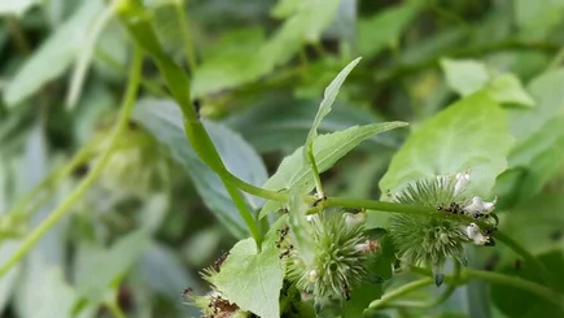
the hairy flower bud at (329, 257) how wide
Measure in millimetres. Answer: approximately 13 millimetres
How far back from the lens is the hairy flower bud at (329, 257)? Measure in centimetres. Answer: approximately 16.9 centimetres
